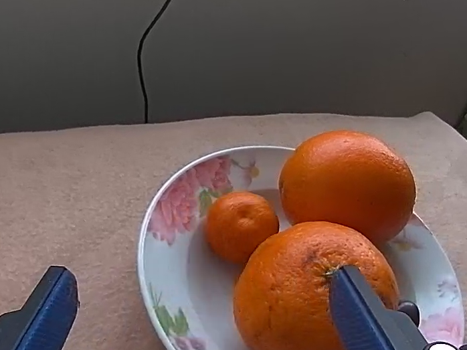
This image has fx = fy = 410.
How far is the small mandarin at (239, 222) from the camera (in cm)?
20.8
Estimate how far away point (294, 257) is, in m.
0.160
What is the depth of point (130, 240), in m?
0.222
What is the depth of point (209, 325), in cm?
17.3
